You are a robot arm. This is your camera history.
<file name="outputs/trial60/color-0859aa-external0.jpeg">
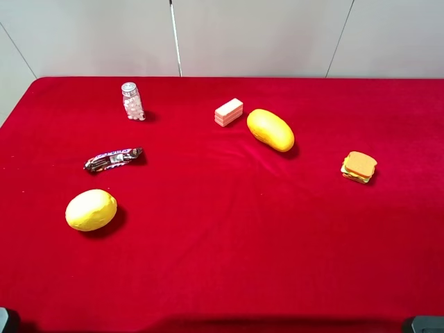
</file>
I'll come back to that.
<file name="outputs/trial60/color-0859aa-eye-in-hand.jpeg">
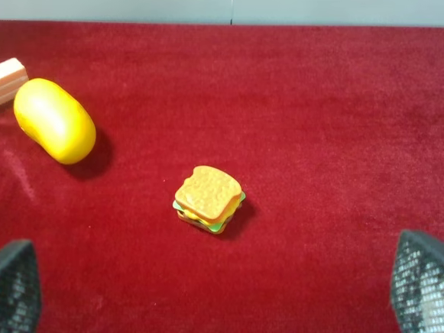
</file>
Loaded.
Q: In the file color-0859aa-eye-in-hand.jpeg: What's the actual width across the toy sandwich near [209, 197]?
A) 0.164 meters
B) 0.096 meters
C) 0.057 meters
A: C)
